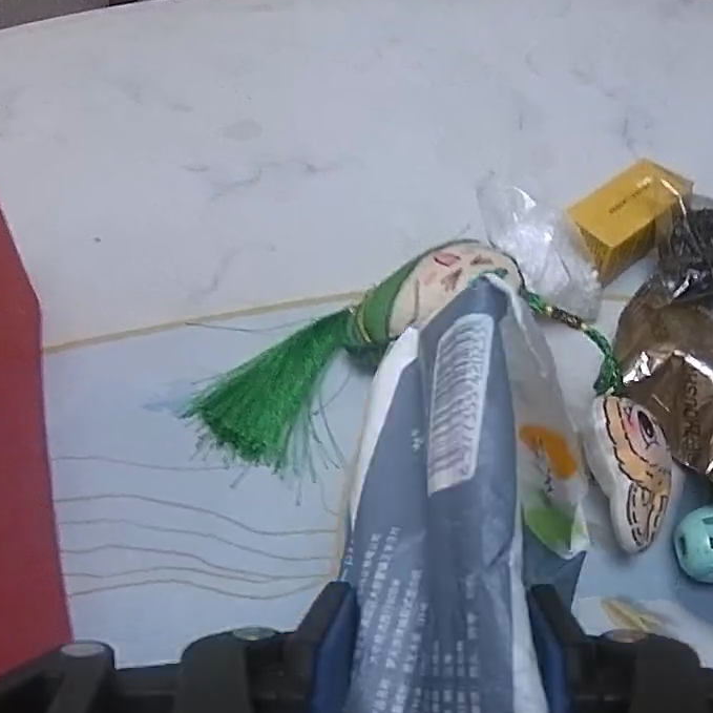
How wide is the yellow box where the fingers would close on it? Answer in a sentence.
For the yellow box, the width is 3.7 centimeters.
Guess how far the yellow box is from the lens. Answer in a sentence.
From the lens, the yellow box is about 34.6 centimeters away.
